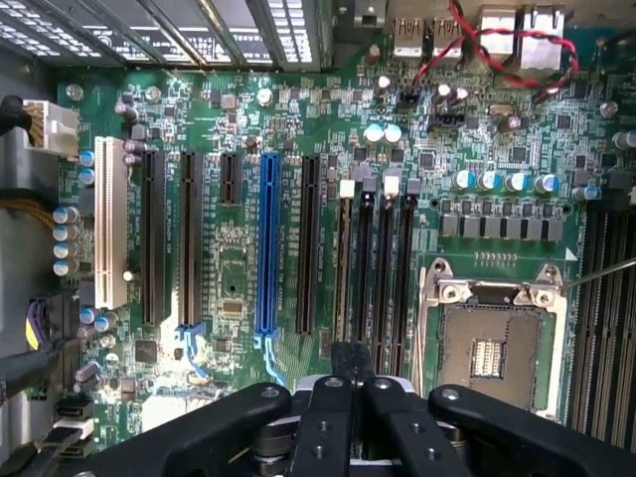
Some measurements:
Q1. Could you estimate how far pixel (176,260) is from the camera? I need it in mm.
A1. 206 mm

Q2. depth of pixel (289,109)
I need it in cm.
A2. 19.8 cm

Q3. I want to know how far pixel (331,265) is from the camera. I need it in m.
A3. 0.203 m

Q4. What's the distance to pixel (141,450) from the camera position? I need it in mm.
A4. 77 mm

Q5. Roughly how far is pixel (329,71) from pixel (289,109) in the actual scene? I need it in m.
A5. 0.027 m

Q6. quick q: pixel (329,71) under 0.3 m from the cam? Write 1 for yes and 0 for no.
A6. 1

